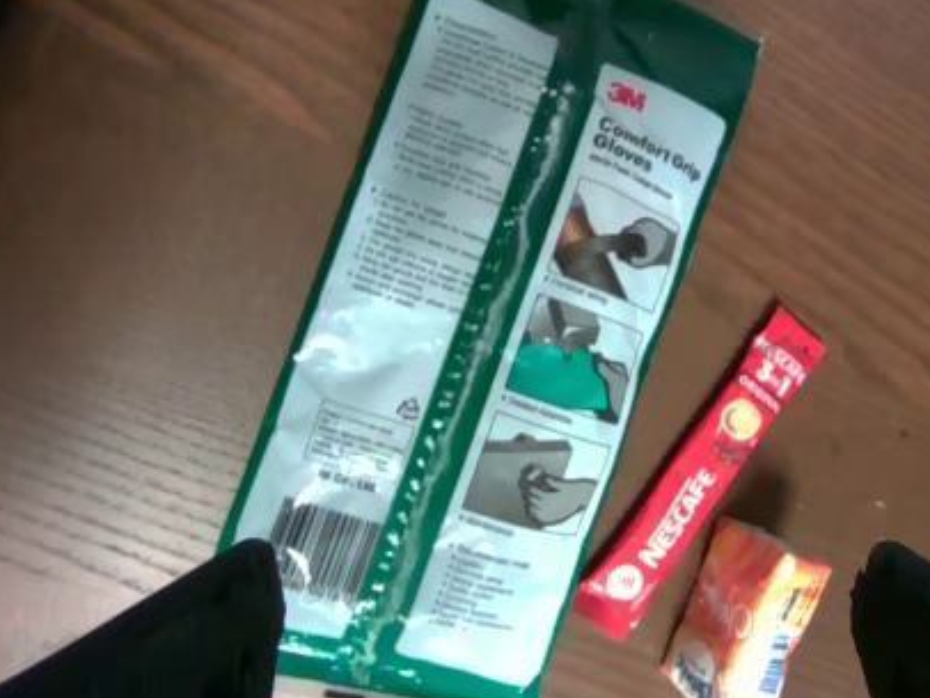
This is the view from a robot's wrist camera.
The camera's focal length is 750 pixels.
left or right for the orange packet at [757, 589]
I'm going with right.

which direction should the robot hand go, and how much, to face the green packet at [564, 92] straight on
That's 0.1cm to the right and 2.5cm up.

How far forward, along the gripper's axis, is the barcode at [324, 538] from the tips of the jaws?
Roughly 13.5cm.

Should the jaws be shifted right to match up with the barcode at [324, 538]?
No

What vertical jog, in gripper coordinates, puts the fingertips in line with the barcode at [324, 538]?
It's 11.7cm down.

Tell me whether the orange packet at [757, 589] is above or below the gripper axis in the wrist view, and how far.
Approximately 14.7cm down.

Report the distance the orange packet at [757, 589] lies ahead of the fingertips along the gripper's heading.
14.0cm from the fingertips.

